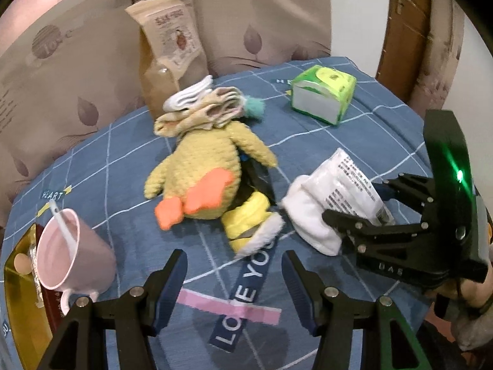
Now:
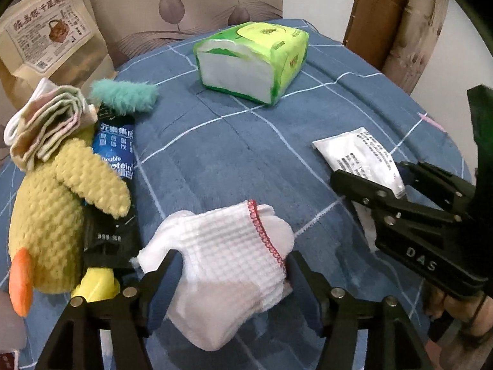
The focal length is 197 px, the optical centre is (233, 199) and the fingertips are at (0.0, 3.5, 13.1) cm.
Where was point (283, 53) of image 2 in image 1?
[344, 94]
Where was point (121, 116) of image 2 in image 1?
[244, 118]
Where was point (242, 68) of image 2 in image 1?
[322, 101]
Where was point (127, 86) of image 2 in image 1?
[249, 99]
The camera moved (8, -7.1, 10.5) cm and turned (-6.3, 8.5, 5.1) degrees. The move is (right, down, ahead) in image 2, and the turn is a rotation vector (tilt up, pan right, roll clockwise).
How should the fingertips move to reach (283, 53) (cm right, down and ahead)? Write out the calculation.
Match in image 1: (344, 94)
Lens distortion: too large to triangulate
Estimated depth ≈ 15.1 cm
Right of the camera ≈ 4.9 cm
Down from the camera ≈ -14.3 cm
Offset = (right, down, depth) - fingertips = (4.9, -14.3, 15.1) - (0.0, 3.5, 13.1) = (4.9, -17.8, 2.0) cm
Between the fingers? no
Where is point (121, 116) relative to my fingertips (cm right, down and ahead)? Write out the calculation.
Match in image 1: (244, 118)
Lens distortion: too large to triangulate
Estimated depth ≈ 17.6 cm
Right of the camera ≈ -12.2 cm
Down from the camera ≈ -9.0 cm
Offset = (right, down, depth) - fingertips = (-12.2, -9.0, 17.6) - (0.0, 3.5, 13.1) = (-12.2, -12.5, 4.5) cm
Between the fingers? no
